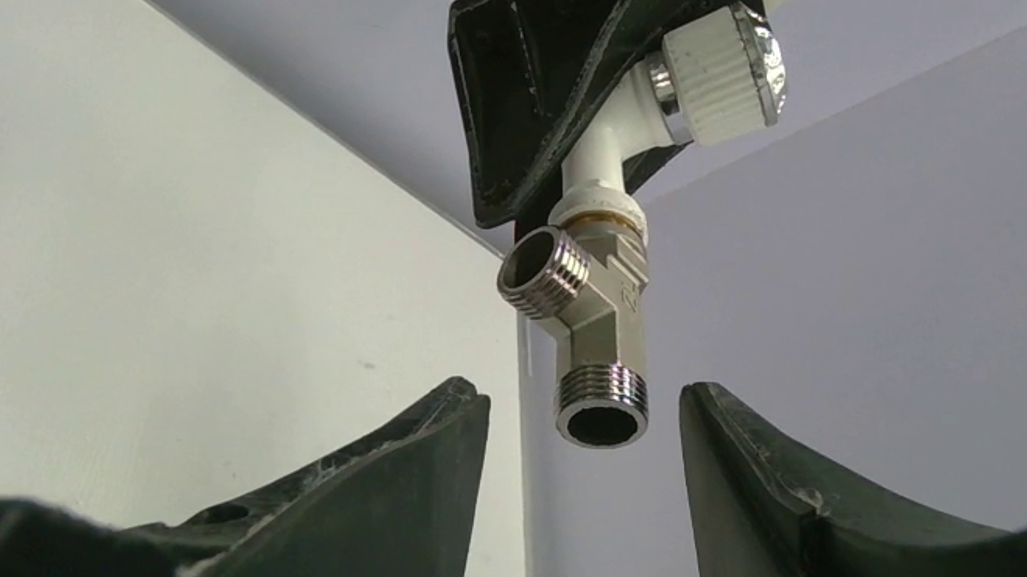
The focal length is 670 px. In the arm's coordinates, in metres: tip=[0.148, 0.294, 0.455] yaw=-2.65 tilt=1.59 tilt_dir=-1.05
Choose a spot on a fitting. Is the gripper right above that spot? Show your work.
Fitting: pixel (572, 279)
Where the gripper would land: (582, 391)
Offset right in the image: about -0.015 m
Offset up in the image: about 0.019 m
Image right, in the arm's axes = (cos(yaw), sin(yaw)) = (cos(-2.65), sin(-2.65)) = (-0.882, -0.472)
Image up, in the arm's axes = (-sin(yaw), cos(yaw)) = (0.472, -0.882)
Move = offset right * image right + offset up * image up = -0.015 * (-0.882, -0.472) + 0.019 * (0.472, -0.882) = (0.022, -0.010) m
New position = tip + move = (0.148, 0.294) + (0.022, -0.010) = (0.170, 0.284) m
Distance to move = sqrt(0.022^2 + (-0.010)^2) = 0.024 m
Lined up (within 0.02 m)? 0.024 >= 0.02, so no
